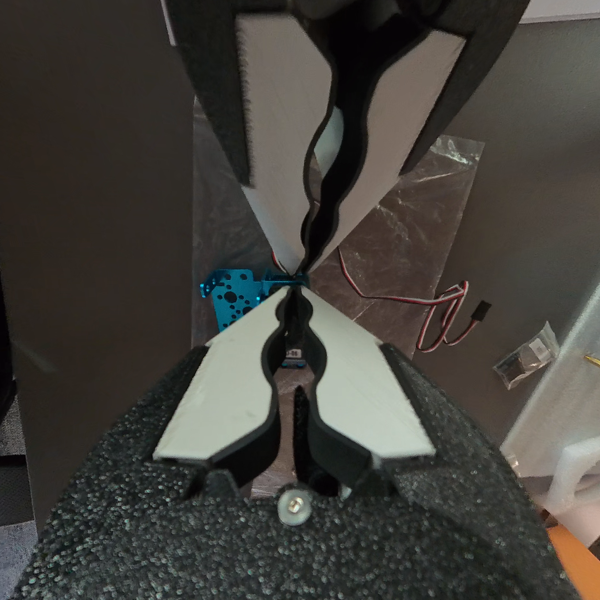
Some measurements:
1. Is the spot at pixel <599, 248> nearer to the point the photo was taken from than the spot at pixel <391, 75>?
No
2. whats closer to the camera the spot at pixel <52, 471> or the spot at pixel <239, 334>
spot at pixel <239, 334>
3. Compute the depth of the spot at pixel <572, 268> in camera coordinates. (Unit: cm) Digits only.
24.6
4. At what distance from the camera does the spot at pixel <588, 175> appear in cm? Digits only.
21.9
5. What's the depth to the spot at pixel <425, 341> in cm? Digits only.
24.2
